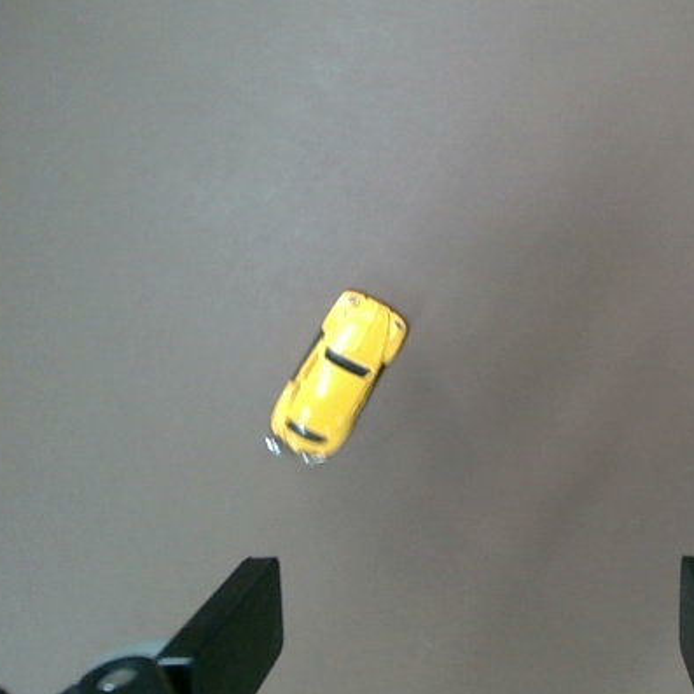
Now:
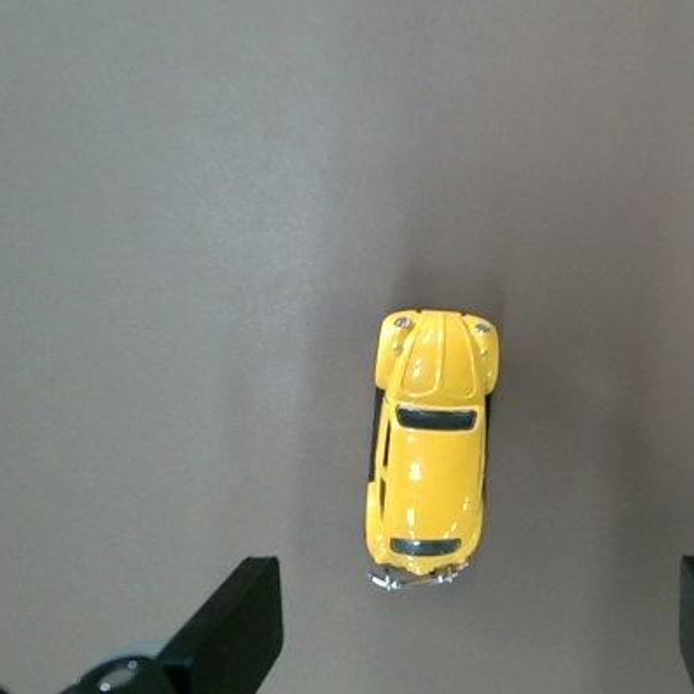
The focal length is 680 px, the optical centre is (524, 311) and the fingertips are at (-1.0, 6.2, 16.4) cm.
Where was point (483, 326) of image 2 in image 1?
[399, 323]
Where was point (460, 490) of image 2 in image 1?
[341, 410]
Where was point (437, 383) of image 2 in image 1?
[357, 345]
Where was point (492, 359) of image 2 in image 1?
[395, 345]
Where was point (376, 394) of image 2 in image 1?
[319, 333]
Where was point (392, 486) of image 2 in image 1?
[303, 390]
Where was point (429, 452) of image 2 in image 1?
[333, 381]
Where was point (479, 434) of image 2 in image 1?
[367, 384]
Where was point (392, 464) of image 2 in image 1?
[309, 377]
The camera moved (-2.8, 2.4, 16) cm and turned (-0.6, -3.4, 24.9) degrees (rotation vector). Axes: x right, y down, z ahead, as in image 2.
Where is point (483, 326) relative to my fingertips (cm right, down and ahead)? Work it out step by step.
In image 1: (399, 323)
Lens distortion: small
Corrected for the turn = (399, 323) rotated by (0.6, 3.4, -24.9) degrees = (454, 358)
Disparity in y = 358 - 326 = 32 px
Pixels from centre = 358 - 311 = 47 px
Depth = (focal length × move down - pixels from centre × move ahead) / disparity = (680 × 2.4 - 47 × 16) / 32 = (1632 - 752) / 32 = 880 / 32 = 27.5 cm
Right of the camera = (x - centre x) × depth / focal length = (483 - 524) × 27.5 / 680 = -1.7 cm
Down from the camera = (y - centre y) × depth / focal length = (326 - 311) × 27.5 / 680 = 0.6 cm
Offset = (right, down, depth) - fingertips = (-1.7, 0.6, 27.5) - (-1.0, 6.2, 16.4) = (-0.7, -5.6, 11.1) cm
Between the fingers? no
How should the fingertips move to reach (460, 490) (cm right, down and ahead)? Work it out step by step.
In image 1: (341, 410)
Lens distortion: small
Corrected for the turn = (341, 410) rotated by (0.6, 3.4, -24.9) degrees = (439, 460)
Disparity in y = 460 - 490 = -30 px
Pixels from centre = 460 - 311 = 149 px
Depth = (focal length × move down - pixels from centre × move ahead) / disparity = (680 × 2.4 - 149 × 16) / (-30) = (1632 - 2384) / (-30) = -752 / (-30) = 25.1 cm
Right of the camera = (x - centre x) × depth / focal length = (460 - 524) × 25.1 / 680 = -2.4 cm
Down from the camera = (y - centre y) × depth / focal length = (490 - 311) × 25.1 / 680 = 6.6 cm
Offset = (right, down, depth) - fingertips = (-2.4, 6.6, 25.1) - (-1.0, 6.2, 16.4) = (-1.4, 0.4, 8.7) cm
Between the fingers? no
